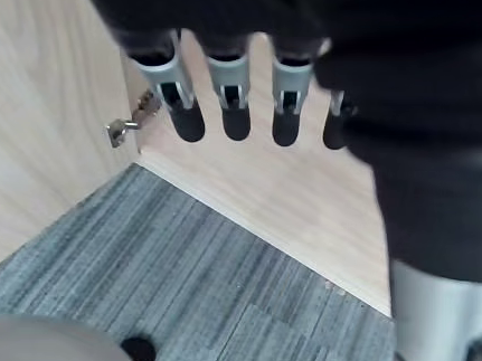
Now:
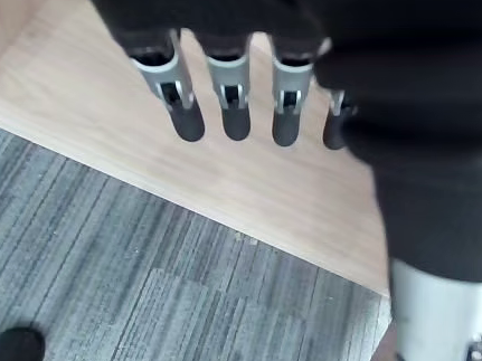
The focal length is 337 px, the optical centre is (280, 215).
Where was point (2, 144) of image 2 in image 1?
[152, 186]
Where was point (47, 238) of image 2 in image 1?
[172, 266]
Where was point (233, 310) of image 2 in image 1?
[314, 357]
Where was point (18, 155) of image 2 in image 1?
[161, 195]
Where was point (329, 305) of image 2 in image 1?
out of view
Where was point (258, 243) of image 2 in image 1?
[346, 294]
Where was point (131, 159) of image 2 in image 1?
[246, 206]
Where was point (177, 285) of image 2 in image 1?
[267, 323]
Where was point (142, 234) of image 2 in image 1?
[244, 271]
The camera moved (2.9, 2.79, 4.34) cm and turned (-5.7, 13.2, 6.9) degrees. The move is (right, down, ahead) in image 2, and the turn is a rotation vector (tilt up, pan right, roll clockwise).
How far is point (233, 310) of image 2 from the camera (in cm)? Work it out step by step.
Same point in image 1: (314, 357)
Lens distortion: small
Without the rotation = (314, 357) rotated by (5.7, -13.2, -6.9) degrees = (251, 318)
Shift in x = 251 - 233 = 18 px
Pixels from centre = 251 - 280 = -29 px
Depth = (focal length * move right - pixels from centre * move ahead) / shift = (337 * 2.9 - (-29) * 4.34) / 18 = (977.3 - (-125.86)) / 18 = 1103.16 / 18 = 61.3 cm
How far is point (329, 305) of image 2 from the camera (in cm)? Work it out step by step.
Same point in image 1: out of view, so can't triangulate
Estimated depth: about 70.6 cm
